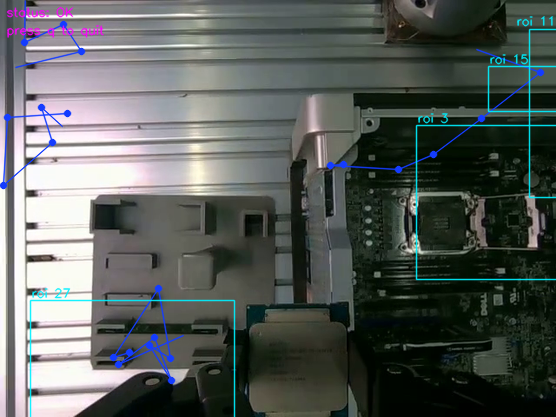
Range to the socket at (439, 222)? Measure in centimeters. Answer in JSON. {"result_cm": 41.2}
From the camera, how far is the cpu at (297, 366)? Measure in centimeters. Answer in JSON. {"result_cm": 14.8}
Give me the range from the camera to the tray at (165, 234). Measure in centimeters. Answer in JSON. {"result_cm": 41.4}
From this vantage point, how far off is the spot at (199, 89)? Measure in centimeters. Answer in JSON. {"result_cm": 43.1}
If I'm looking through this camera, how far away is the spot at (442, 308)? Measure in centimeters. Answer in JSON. {"result_cm": 41.1}
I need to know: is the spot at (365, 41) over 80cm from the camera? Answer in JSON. {"result": false}
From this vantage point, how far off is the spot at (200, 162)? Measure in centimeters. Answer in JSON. {"result_cm": 42.7}
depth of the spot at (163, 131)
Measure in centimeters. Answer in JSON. {"result_cm": 42.7}
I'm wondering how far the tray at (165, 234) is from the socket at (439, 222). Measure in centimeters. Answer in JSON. {"result_cm": 33.0}
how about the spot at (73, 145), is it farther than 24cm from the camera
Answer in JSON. {"result": true}
